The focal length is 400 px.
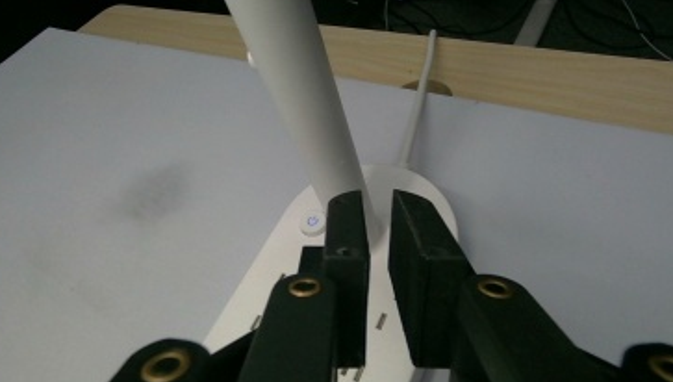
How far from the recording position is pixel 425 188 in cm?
22.2

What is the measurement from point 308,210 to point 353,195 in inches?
5.00

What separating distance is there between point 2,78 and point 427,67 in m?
0.53

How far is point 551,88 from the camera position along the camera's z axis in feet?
0.99

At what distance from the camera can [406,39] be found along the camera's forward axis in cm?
38.7

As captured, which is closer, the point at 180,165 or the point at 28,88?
the point at 180,165

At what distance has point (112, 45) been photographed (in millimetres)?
482

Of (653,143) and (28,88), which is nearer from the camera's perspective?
(653,143)

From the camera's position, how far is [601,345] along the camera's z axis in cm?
18.2

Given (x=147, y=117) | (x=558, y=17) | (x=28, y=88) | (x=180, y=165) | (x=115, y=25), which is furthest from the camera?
(x=558, y=17)

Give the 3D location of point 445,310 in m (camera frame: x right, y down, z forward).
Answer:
(0.020, 0.022, 0.075)

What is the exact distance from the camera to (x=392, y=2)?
4.898ft

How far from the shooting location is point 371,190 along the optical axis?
228mm

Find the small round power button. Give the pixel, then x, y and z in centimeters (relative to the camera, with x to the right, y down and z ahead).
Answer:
[312, 223], at (-1.3, 1.8, 22.1)

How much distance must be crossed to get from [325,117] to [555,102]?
0.23m

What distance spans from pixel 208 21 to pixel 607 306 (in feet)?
1.60

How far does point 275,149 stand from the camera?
307 millimetres

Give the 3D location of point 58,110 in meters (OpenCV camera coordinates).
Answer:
(-0.295, -0.086, 0.424)
